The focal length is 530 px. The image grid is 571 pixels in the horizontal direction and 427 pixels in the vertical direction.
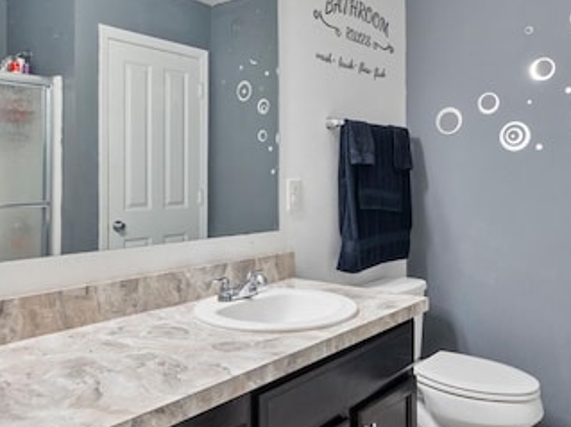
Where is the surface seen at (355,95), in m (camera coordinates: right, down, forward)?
(0.30, -0.51, 2.28)

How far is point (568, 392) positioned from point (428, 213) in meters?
0.96

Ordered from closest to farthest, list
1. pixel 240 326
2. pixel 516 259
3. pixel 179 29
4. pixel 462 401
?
1. pixel 240 326
2. pixel 179 29
3. pixel 462 401
4. pixel 516 259

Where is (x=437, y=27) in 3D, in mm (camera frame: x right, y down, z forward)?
(731, -894, 2526)

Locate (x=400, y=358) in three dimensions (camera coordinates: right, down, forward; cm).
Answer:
(32, 41, 150)

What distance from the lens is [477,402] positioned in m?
1.86

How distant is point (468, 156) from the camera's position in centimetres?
245

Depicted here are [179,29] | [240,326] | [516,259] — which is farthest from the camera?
[516,259]

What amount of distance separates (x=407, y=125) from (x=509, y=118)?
0.50m

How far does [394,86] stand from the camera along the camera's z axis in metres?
2.56

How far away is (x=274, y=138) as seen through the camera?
1898mm

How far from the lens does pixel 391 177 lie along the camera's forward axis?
2356 mm

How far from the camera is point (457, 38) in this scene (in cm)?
246

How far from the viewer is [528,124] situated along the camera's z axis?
227 centimetres

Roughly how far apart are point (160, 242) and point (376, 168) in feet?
3.54

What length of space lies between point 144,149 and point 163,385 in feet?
2.49

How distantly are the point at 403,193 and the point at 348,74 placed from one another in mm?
606

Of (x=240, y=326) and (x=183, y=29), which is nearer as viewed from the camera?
(x=240, y=326)

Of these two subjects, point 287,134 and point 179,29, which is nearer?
point 179,29

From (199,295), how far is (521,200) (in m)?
1.50

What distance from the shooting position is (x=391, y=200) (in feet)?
7.70

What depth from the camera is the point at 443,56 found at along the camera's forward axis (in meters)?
2.51

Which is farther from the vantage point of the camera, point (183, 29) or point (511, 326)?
point (511, 326)
